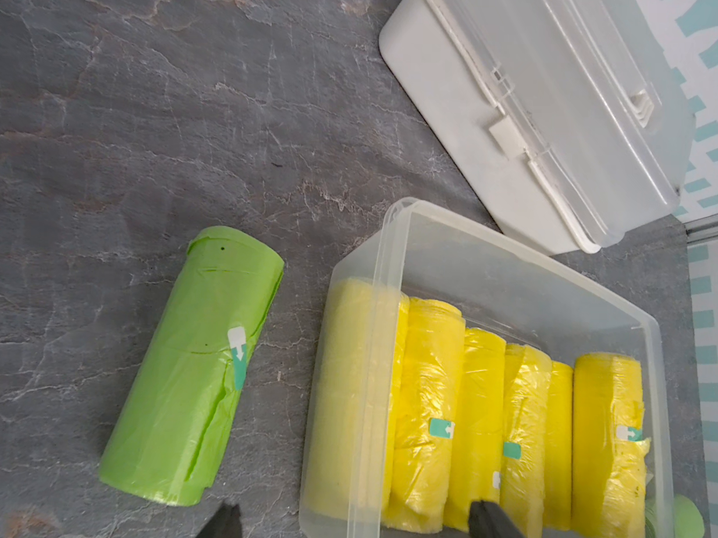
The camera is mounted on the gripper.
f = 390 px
How far apart are the jaw tips and the green roll at 169,438? Reply in plain English. approx 11.1 cm
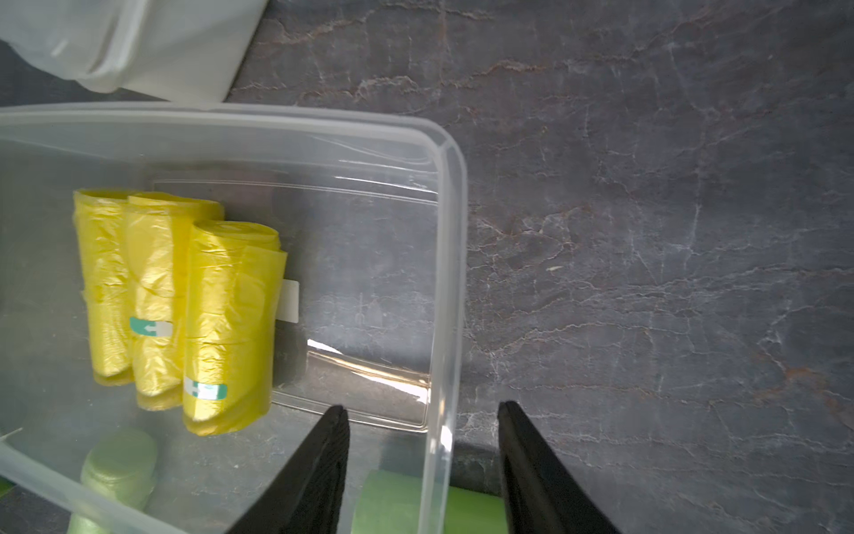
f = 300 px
How far apart are the jaw tips and the green roll at 389,499? Reply in plain English. approx 13.5 cm
